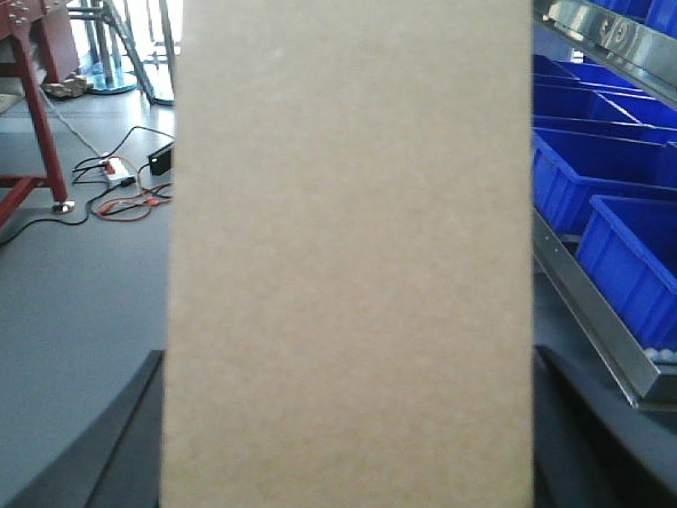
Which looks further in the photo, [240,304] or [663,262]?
[663,262]

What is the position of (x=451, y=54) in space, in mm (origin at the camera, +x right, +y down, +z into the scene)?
(16, -29, 81)

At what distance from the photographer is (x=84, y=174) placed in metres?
2.442

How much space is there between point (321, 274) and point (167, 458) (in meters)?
0.032

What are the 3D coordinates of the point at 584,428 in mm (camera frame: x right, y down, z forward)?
(37, 26, 87)

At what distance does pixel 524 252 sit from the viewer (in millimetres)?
79

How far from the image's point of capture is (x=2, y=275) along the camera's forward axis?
6.158 ft

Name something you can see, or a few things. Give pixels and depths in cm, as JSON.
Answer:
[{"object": "plain tan cardboard box", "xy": [348, 204], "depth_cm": 7.8}]

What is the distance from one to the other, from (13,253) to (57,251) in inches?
5.77

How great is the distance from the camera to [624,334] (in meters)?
1.110

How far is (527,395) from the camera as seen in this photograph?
80 mm

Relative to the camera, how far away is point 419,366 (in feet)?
0.257

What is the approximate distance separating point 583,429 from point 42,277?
6.717ft

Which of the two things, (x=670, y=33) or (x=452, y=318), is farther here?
(x=670, y=33)

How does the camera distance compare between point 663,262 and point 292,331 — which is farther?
point 663,262

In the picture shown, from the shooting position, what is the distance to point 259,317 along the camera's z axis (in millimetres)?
78

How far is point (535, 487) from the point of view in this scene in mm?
81

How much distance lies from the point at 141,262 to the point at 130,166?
0.709m
